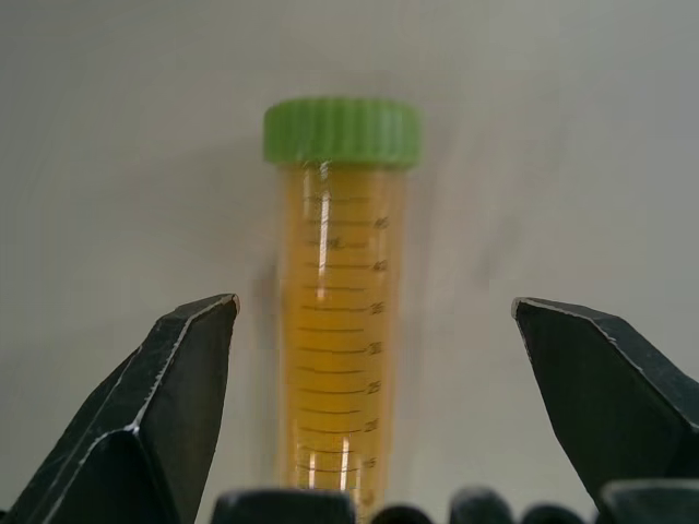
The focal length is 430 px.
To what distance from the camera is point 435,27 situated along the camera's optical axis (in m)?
0.115

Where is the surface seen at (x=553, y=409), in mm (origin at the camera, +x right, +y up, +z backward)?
(42, -30, -87)

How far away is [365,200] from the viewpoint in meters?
0.099

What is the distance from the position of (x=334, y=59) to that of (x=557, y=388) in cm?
9.7

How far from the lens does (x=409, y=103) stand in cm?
11.7

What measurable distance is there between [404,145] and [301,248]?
1.34 inches

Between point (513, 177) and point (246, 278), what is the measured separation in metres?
0.081

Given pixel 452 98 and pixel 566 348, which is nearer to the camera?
pixel 566 348

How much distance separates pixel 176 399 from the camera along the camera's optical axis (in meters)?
0.066

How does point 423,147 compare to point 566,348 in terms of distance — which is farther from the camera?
point 423,147

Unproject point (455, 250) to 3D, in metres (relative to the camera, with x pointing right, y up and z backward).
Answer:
(0.032, 0.003, -0.123)

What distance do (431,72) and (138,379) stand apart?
0.102m

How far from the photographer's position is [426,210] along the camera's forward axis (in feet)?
0.397

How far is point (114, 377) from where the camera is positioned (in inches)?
2.52

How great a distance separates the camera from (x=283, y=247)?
10.8 cm

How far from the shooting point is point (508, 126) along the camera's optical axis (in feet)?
0.390

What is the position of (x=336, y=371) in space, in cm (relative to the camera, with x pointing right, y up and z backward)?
(-0.2, -2.7, -10.6)

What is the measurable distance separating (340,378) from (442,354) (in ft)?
0.115

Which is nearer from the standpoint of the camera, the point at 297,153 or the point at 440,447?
the point at 297,153

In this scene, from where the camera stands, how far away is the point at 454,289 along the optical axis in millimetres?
124
